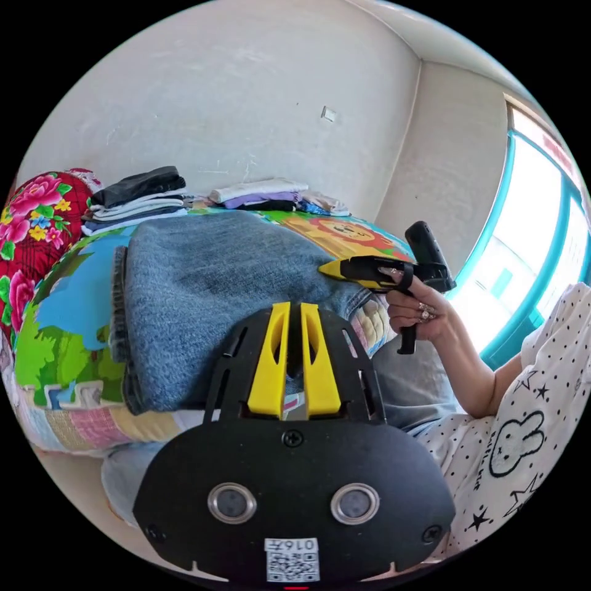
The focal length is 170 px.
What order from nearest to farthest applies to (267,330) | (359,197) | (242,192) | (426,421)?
(267,330) → (426,421) → (242,192) → (359,197)

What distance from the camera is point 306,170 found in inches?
43.37

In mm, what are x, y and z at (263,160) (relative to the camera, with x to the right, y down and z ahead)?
(-230, -926, 905)

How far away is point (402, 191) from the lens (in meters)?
1.530

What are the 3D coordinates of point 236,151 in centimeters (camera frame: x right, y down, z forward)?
(-37.2, -91.4, 77.5)

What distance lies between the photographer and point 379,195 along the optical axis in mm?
1671

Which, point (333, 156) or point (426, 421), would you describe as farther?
point (333, 156)

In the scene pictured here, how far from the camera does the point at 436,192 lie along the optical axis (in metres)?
1.243

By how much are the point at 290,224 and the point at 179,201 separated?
17.20 inches

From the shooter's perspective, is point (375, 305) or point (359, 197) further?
point (359, 197)

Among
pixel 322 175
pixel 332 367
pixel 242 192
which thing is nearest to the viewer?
pixel 332 367

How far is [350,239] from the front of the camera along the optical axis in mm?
649

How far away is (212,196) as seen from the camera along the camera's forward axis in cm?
73.6

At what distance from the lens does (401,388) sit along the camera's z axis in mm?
437

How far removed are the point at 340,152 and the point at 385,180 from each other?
79.7cm

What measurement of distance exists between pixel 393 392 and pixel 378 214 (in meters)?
2.081

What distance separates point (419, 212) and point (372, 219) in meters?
0.590

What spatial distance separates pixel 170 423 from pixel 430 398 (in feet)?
1.989

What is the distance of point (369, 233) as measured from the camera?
2.788ft

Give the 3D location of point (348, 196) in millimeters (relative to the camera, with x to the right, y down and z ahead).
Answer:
(488, -1034, 1479)

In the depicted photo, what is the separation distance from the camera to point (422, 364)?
1.440 ft

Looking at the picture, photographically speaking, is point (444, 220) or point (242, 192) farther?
point (444, 220)

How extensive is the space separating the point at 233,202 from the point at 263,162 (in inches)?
20.40
